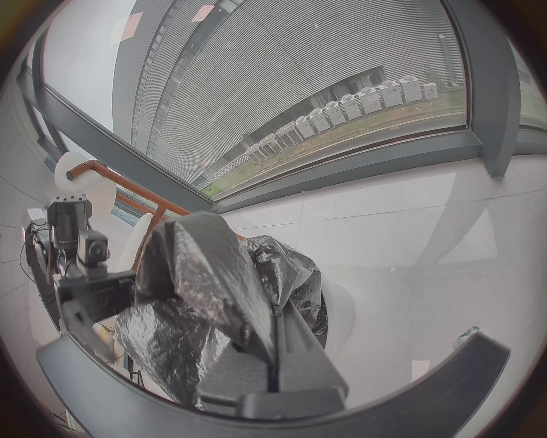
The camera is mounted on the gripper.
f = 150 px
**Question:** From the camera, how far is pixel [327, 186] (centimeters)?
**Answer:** 53.0 cm, roughly.

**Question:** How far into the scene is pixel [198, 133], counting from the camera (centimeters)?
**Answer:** About 54.4 cm from the camera.

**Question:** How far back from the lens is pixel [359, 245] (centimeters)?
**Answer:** That's 36.4 cm.

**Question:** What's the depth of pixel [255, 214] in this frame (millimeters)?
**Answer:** Approximately 758 mm.

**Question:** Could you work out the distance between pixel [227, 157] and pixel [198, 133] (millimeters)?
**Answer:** 177 mm

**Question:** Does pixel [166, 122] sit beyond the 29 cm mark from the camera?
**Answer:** Yes

